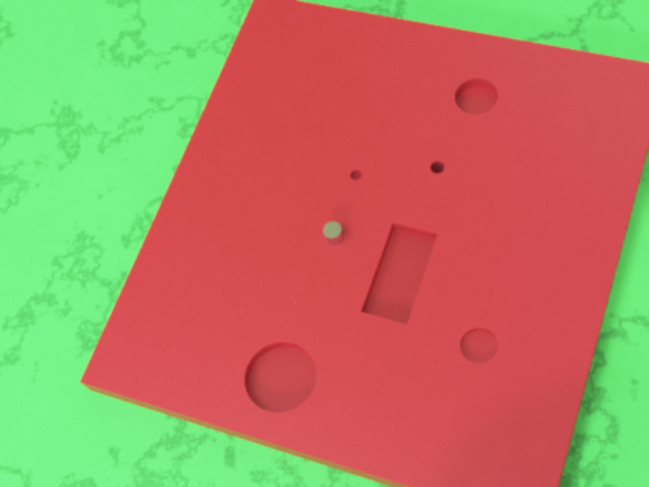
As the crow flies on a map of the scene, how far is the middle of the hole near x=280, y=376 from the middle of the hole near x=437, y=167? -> 11 cm
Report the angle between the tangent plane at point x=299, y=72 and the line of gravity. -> 90 deg
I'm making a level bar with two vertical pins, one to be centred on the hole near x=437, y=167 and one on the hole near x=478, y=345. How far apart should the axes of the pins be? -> 8 cm
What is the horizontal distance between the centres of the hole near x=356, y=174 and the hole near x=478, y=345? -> 10 cm
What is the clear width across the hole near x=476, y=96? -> 2 cm
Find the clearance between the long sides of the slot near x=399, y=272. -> 2 cm
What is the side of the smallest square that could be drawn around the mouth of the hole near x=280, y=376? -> 3 cm
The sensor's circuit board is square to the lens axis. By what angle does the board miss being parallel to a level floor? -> 28 deg
